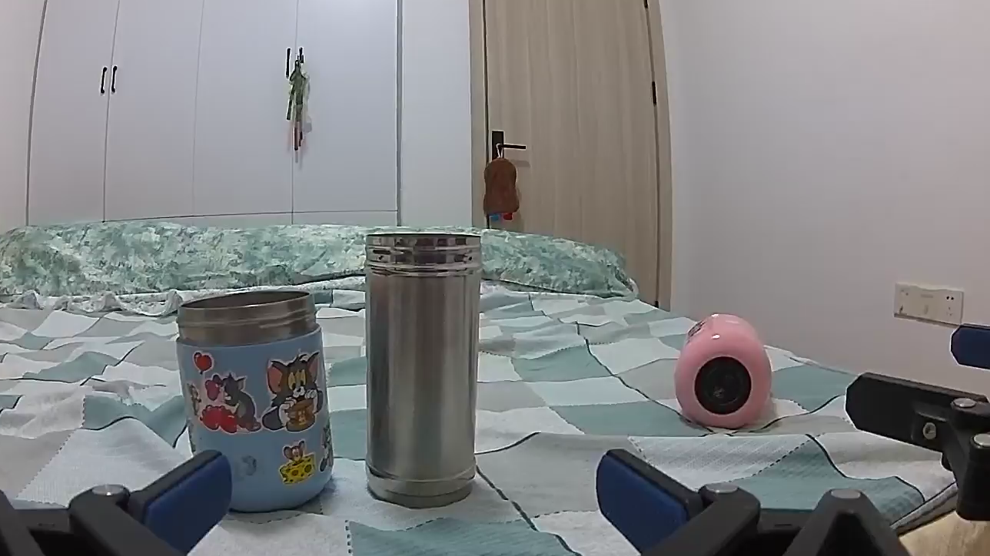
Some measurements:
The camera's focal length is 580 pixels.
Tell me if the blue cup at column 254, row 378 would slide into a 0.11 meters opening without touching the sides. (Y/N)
Y

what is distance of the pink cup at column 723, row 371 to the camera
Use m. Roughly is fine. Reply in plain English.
The range from the camera to the pink cup at column 723, row 371 is 0.39 meters.

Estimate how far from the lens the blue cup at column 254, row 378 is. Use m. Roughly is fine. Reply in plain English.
By my estimate, the blue cup at column 254, row 378 is 0.28 meters from the camera.

